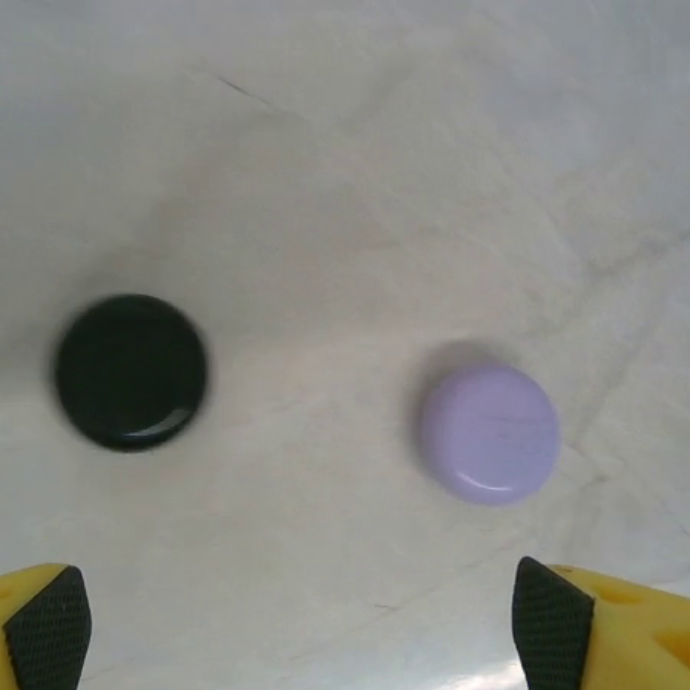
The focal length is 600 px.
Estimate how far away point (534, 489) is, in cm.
21.0
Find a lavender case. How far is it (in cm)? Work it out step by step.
Position in the image: (489, 434)
Endpoints: (435, 386), (543, 482)
Size in pixels = √((543 − 435)² + (482 − 386)²) = 144 px
True size ≈ 5.1 cm
Distance = focal length × true size / size in pixels = 600 × 5.1 / 144 = 21.2 cm
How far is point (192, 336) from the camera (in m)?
0.192
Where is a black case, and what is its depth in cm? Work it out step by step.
Position in the image: (131, 373)
Endpoints: (76, 427), (185, 317)
Size in pixels = √((185 − 76)² + (427 − 317)²) = 155 px
True size ≈ 4.7 cm
Distance = focal length × true size / size in pixels = 600 × 4.7 / 155 = 18.2 cm
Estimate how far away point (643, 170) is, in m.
0.248
